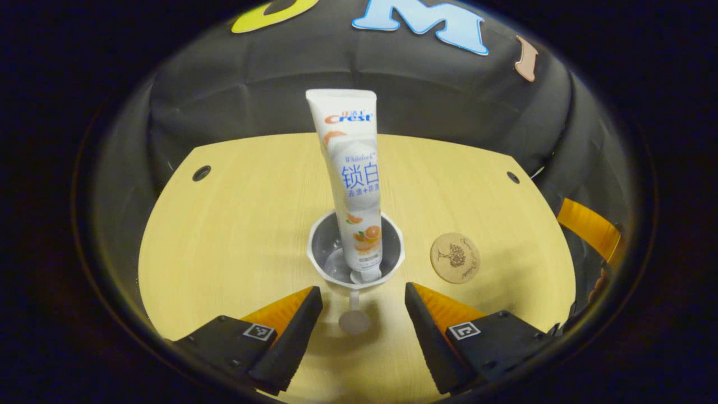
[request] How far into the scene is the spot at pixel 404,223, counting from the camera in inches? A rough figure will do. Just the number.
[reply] 11
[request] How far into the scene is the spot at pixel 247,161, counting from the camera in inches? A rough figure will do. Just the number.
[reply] 13
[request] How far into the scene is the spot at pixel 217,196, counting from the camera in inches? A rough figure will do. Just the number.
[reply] 11
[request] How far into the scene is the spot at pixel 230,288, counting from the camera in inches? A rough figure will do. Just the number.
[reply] 7
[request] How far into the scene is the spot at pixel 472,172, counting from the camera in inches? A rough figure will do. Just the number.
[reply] 16
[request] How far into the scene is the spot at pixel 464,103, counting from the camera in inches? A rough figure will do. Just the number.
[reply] 17
